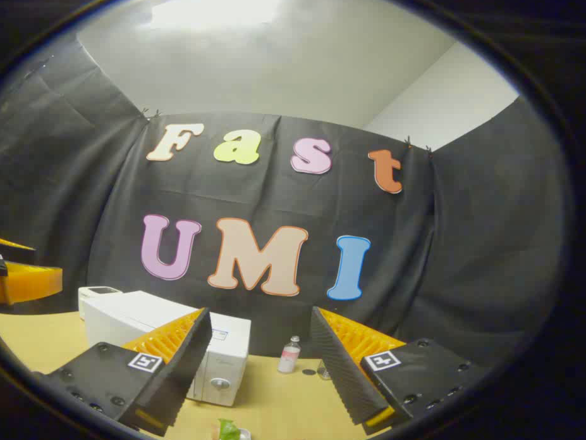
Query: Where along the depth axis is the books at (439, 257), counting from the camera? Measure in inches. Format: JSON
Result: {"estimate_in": null}
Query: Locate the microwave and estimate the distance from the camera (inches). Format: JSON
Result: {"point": [227, 357], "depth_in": 11.8}
